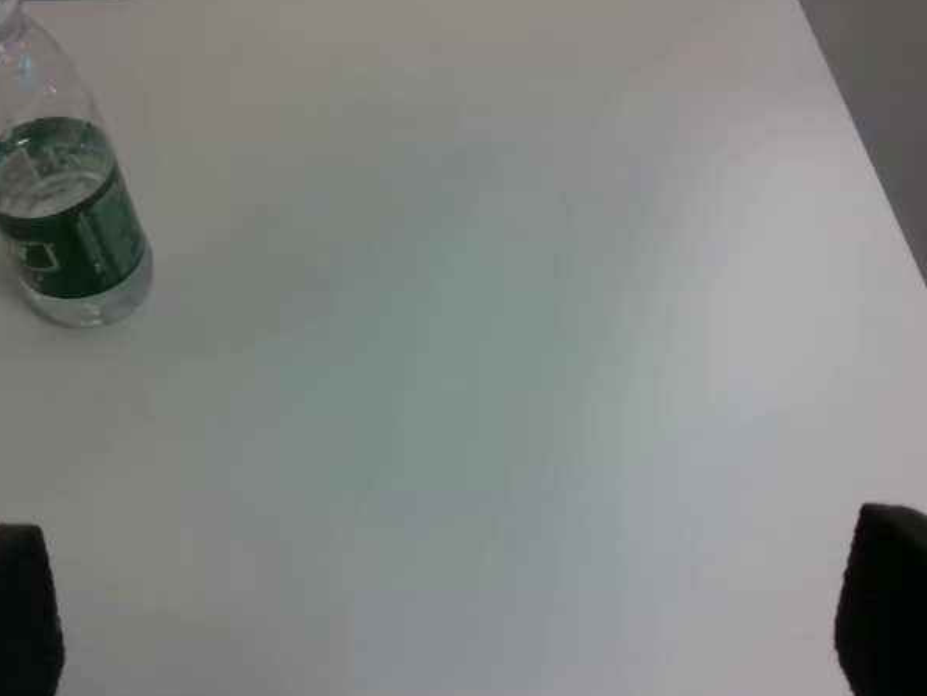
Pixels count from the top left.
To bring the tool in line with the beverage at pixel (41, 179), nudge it left.
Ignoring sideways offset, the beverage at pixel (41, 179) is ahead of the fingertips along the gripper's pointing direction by 0.25 m.
